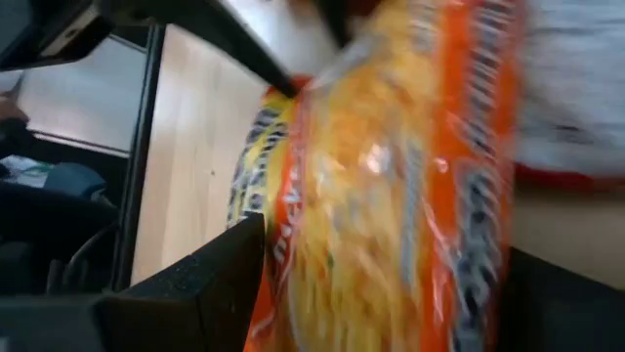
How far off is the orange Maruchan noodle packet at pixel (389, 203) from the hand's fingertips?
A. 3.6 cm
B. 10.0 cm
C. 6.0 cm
A
